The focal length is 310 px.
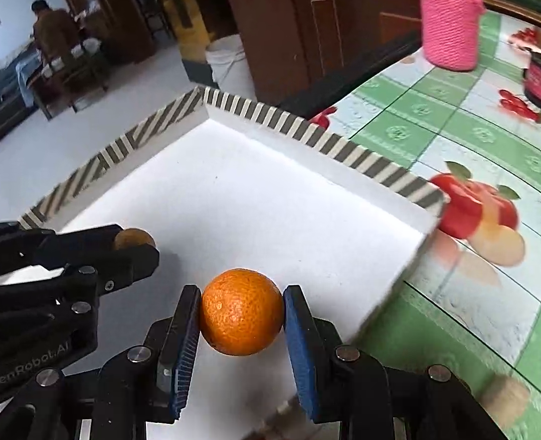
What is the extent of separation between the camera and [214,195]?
0.717ft

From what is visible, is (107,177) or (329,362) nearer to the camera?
(329,362)

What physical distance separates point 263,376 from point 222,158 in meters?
0.17

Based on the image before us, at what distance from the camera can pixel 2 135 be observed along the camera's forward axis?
9.201 feet

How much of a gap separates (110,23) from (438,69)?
3626mm

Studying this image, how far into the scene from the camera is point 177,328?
89mm

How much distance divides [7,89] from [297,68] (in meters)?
4.16

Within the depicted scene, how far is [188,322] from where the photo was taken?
0.308 feet

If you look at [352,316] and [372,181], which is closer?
[352,316]

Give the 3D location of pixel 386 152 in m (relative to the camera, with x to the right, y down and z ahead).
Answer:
(0.095, -0.053, 0.235)

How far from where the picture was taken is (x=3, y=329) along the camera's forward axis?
0.07 meters

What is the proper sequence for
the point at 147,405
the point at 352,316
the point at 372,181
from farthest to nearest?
the point at 372,181 > the point at 352,316 > the point at 147,405

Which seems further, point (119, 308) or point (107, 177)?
point (107, 177)

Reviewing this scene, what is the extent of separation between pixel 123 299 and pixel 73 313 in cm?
9.7

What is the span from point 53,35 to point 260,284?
3090 mm

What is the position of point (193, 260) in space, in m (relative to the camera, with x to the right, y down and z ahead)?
(-0.048, 0.025, 0.187)

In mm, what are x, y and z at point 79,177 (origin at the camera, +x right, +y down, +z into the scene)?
(-152, -35, 213)

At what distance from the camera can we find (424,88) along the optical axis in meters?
0.29

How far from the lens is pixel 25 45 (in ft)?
9.23

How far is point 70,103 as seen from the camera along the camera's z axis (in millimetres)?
2510

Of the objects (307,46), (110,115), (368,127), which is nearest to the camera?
(368,127)

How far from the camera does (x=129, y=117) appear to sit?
2.06 m

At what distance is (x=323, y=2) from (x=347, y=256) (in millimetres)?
1315
